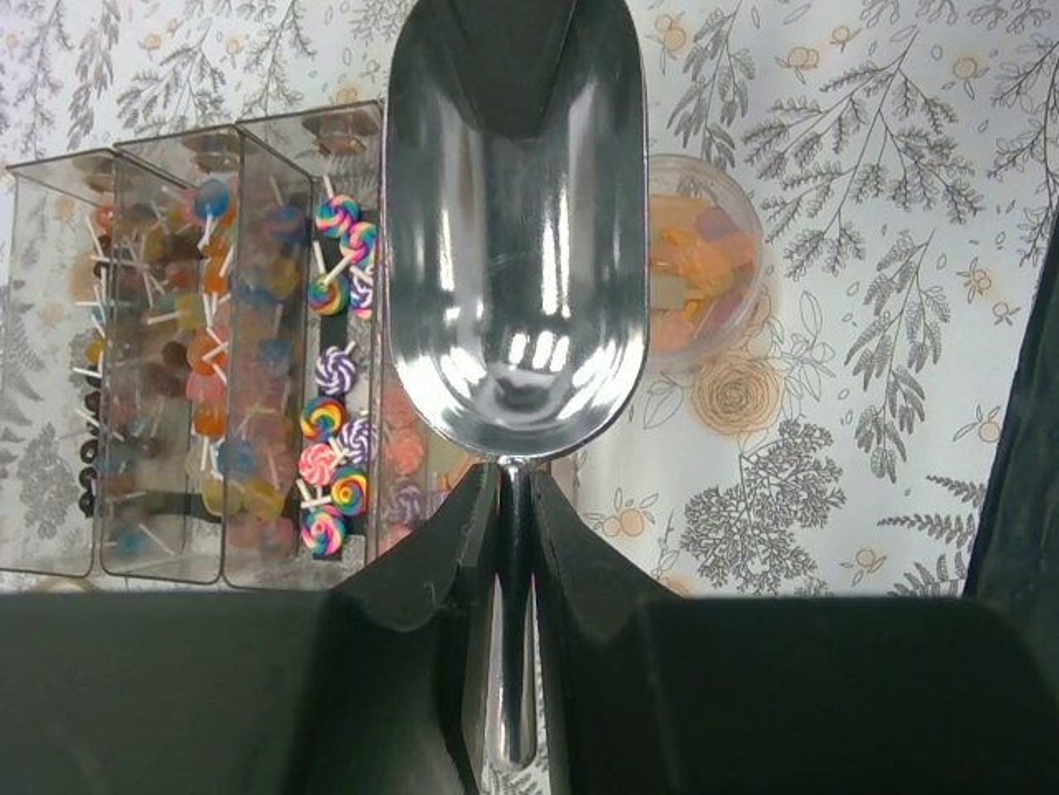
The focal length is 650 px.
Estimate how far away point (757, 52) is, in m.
0.31
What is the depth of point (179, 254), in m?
0.39
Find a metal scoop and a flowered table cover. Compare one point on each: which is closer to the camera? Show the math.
Metal scoop: at (517, 222), depth ≈ 14.2 cm
Flowered table cover: at (814, 462), depth ≈ 28.9 cm
Compare the depths: 14.2 < 28.9
Answer: metal scoop
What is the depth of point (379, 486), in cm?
33.1
